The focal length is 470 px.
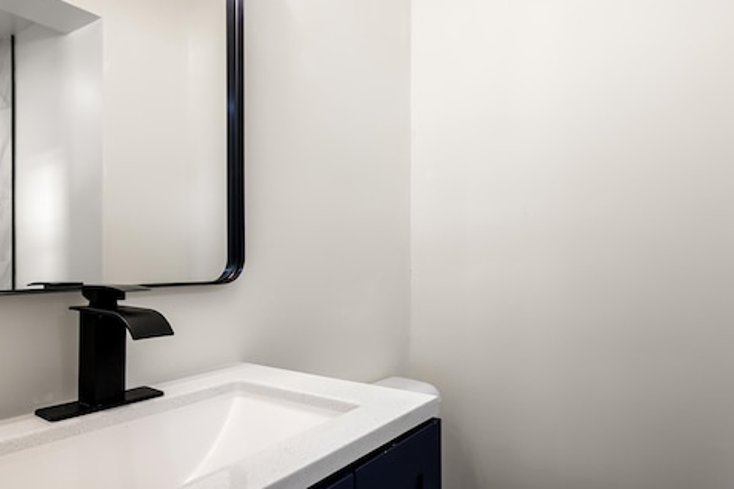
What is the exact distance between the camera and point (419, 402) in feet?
2.43

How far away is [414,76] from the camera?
1691mm

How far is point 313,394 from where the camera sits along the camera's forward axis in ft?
2.62

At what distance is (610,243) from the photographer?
50.7 inches

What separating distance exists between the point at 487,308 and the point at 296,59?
0.92 meters

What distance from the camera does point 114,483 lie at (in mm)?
694

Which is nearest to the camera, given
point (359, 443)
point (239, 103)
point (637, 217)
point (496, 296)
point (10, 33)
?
point (359, 443)

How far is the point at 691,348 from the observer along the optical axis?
45.8 inches

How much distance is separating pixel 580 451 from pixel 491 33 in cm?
132

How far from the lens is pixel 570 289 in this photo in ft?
4.42

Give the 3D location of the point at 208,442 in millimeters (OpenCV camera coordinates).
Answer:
(-266, 336, 817)

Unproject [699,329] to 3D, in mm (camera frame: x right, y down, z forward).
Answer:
(869, 223, 1155)

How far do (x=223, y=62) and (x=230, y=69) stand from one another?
20 mm

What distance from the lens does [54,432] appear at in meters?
0.67

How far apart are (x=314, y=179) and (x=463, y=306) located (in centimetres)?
65

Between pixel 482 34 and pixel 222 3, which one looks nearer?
pixel 222 3

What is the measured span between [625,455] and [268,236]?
1.14m

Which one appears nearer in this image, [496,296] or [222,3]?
[222,3]

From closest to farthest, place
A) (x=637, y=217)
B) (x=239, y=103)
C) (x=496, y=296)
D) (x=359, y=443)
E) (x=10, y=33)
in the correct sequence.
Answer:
1. (x=359, y=443)
2. (x=10, y=33)
3. (x=239, y=103)
4. (x=637, y=217)
5. (x=496, y=296)

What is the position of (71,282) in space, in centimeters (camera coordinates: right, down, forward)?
(-47, 6, 80)

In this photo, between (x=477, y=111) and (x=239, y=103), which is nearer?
(x=239, y=103)

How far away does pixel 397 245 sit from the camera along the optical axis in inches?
63.5

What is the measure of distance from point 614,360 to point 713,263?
1.19 feet
